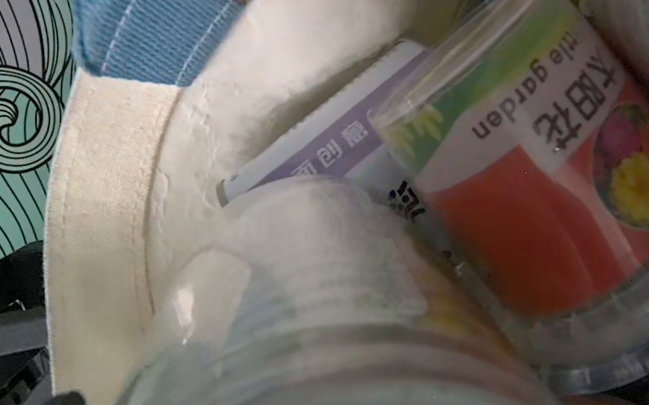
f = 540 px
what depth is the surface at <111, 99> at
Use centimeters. roughly 17.5 cm
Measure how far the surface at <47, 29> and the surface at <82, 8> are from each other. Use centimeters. roughly 61.2 cm
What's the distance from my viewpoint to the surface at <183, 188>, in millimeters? roughly 205 mm
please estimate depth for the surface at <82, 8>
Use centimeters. roughly 14.4 cm
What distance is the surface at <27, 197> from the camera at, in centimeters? roughly 67.6 cm
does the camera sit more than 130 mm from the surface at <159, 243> yes
